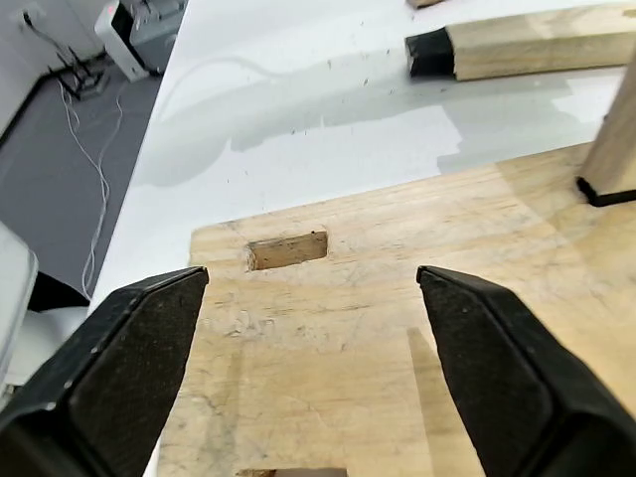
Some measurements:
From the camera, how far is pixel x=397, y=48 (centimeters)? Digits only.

23

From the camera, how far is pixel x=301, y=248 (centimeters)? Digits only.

15

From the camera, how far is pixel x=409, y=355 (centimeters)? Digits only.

11

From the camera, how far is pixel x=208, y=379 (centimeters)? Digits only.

12

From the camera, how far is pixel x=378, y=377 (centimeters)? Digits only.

11

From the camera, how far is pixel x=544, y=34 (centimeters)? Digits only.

17

